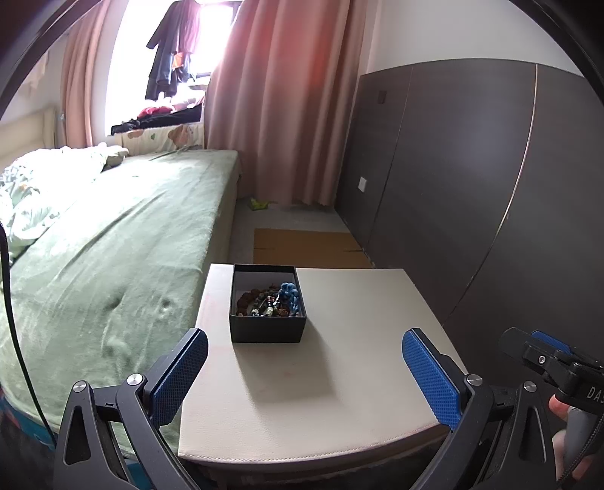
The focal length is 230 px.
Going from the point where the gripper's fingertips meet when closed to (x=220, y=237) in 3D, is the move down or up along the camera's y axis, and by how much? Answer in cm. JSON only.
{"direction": "up", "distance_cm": 11.9}

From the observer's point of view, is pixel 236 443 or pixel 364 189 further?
pixel 364 189

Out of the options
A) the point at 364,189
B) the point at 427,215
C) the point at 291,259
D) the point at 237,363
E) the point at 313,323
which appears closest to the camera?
the point at 237,363

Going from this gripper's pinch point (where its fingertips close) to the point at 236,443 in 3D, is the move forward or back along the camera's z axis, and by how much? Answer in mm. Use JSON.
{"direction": "forward", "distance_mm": 62}

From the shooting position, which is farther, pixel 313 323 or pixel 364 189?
pixel 364 189

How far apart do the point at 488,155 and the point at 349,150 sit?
1.214m

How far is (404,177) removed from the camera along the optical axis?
3.303 feet

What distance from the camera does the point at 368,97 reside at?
1259 mm

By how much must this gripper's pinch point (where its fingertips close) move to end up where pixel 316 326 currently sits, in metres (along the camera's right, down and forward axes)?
(0.021, 0.069, 0.235)

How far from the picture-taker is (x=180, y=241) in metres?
0.502

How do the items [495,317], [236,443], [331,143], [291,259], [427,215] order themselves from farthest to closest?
[331,143] > [291,259] > [427,215] > [495,317] > [236,443]

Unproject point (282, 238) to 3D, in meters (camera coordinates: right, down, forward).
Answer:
(-0.131, -0.152, 1.441)

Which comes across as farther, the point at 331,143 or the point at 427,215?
the point at 331,143

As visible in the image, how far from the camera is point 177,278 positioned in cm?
39.7

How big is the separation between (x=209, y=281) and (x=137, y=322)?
0.155m

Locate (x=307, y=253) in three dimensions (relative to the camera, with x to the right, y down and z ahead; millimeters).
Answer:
(18, -54, 1345)

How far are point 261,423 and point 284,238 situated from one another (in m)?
1.271

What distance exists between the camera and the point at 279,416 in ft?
0.765

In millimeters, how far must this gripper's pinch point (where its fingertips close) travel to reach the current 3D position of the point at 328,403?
195

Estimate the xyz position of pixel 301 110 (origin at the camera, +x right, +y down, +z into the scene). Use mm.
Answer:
(-20, -1034, 1336)

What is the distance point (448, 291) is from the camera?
74.6 centimetres

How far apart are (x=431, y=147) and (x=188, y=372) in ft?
3.530

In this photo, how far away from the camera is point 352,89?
4.402 feet

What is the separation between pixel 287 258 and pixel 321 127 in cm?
97.3

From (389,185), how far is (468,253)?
0.624 metres

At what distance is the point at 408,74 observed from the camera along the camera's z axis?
32.60 inches

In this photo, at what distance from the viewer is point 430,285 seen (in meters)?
0.851
